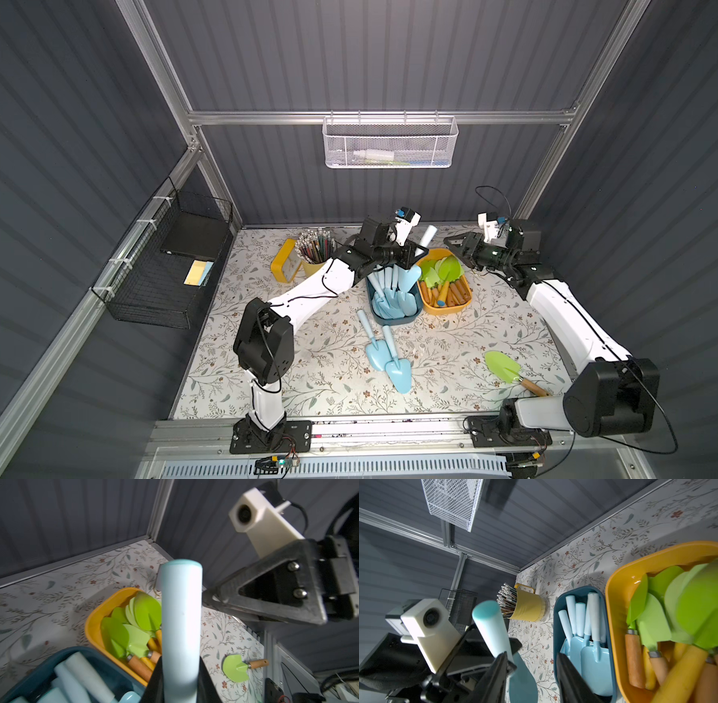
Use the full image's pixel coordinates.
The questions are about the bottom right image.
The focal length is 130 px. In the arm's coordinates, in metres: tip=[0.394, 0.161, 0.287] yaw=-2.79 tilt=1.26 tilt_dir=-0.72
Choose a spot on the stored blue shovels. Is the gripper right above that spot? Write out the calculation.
Stored blue shovels: pixel (593, 653)
Where the gripper would land: (649, 664)
Offset right in the picture ≈ -0.096 m
Offset up in the picture ≈ 0.022 m
Picture right, in the arm's axes = (cos(yaw), sin(yaw)) = (cos(-2.79), sin(-2.79)) = (-0.939, -0.344)
Picture up, in the arm's axes = (-sin(yaw), cos(yaw)) = (0.344, -0.939)
Move = offset right · picture right + offset up · picture up = -0.096 · (-0.939, -0.344) + 0.022 · (0.344, -0.939) = (0.098, 0.012) m
New position = tip + move = (0.394, 0.161) + (0.098, 0.012) = (0.492, 0.173) m
Length of the move = √(0.098² + 0.012²) = 0.099 m
Lined up (within 0.02 m)? 0.099 ≥ 0.02, so no
